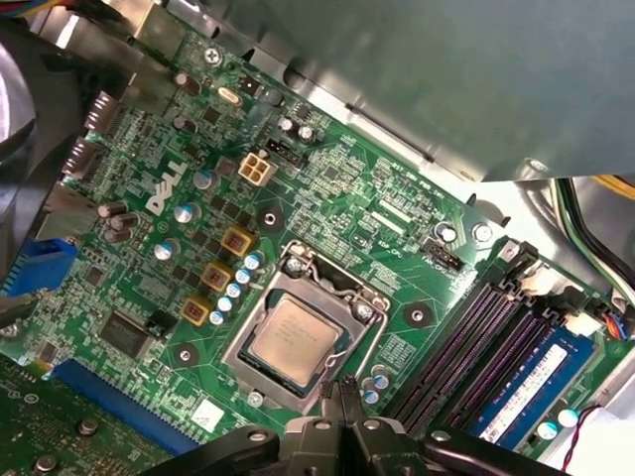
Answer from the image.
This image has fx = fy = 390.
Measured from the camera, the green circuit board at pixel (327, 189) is 6.5in away.
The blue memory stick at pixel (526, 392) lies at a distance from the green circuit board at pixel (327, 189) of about 4.4in.
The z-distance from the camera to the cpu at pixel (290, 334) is 6.6in.
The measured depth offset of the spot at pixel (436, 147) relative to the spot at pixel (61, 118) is 1.1in.
